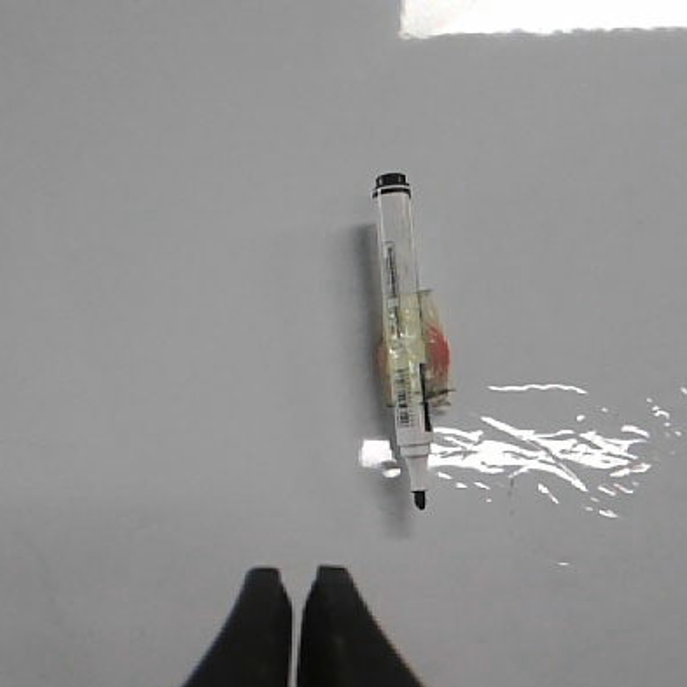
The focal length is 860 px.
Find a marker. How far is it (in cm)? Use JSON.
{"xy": [404, 331], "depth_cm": 34.8}
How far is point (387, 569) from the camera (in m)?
0.361
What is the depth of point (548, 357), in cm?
37.1
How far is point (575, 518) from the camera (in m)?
0.362
